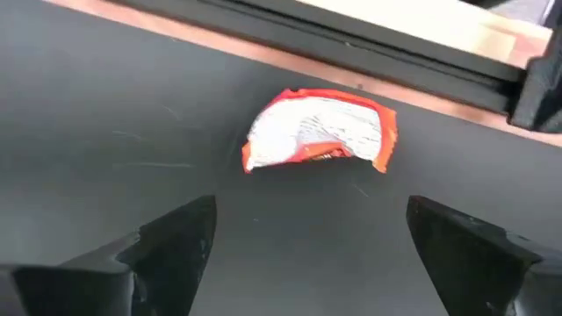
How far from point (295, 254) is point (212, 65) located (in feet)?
0.370

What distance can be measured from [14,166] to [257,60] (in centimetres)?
14.9

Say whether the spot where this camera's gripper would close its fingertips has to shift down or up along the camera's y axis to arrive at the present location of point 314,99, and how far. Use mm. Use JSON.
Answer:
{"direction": "up", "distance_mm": 44}

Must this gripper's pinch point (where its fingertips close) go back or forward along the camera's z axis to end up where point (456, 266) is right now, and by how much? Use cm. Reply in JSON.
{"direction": "back", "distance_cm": 3.0}

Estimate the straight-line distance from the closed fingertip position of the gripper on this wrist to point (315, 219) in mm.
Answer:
52

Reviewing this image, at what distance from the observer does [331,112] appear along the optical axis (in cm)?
12.0

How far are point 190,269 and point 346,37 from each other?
0.108 metres

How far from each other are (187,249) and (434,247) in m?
0.075

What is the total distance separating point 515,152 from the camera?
14.6cm

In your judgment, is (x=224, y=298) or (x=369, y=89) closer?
(x=369, y=89)

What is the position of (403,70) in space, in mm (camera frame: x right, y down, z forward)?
(52, -39, 123)

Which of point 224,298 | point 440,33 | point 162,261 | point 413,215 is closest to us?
point 162,261

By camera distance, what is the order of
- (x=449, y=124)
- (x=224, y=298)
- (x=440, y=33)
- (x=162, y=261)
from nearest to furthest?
1. (x=162, y=261)
2. (x=440, y=33)
3. (x=449, y=124)
4. (x=224, y=298)

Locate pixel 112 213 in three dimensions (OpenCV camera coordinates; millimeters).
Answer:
(-99, 32, 162)

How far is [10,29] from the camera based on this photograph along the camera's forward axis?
0.141m

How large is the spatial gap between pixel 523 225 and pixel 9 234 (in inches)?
11.63

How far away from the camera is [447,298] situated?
0.083 metres

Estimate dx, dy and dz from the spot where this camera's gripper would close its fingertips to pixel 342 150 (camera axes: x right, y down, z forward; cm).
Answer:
(1.5, -2.2, 1.5)

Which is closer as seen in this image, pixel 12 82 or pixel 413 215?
pixel 413 215

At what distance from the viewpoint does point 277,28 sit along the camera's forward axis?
123 mm

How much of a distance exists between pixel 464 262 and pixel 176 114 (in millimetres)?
137

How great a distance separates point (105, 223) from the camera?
163 millimetres

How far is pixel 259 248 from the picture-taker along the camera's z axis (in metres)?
0.164

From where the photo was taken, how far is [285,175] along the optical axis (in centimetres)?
15.3

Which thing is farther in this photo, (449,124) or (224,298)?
(224,298)

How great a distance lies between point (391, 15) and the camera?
0.122m

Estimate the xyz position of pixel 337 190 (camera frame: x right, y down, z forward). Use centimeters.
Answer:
(2.9, 1.7, 15.5)
